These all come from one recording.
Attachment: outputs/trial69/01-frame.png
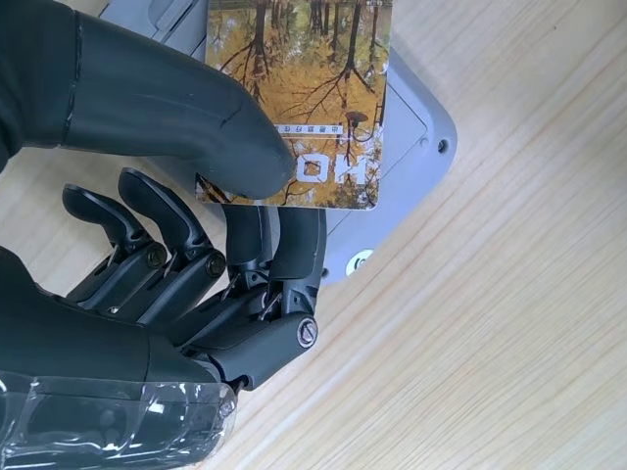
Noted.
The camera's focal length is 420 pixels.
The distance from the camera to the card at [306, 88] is 12.7 cm.
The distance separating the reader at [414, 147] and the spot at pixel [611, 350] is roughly 18.3 cm.
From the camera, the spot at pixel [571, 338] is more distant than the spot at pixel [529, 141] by 3.7 cm.
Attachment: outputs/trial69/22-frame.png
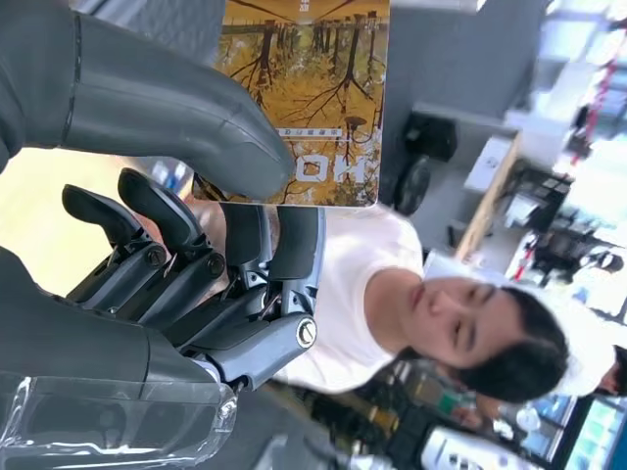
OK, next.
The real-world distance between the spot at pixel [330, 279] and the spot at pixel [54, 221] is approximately 51.9 cm.
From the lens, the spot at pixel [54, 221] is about 46.0 cm away.
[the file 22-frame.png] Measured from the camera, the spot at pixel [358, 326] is 81.8 cm away.
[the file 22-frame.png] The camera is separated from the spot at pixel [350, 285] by 83.3 cm.
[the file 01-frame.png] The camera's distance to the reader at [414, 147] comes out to 16.4 cm.
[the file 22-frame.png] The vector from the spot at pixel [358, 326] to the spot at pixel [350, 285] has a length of 8.0 cm.
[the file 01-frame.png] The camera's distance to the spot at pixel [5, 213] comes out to 17.1 cm.
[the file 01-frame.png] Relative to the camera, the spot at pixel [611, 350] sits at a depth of 24.9 cm.
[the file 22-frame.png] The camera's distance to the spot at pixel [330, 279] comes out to 84.7 cm.
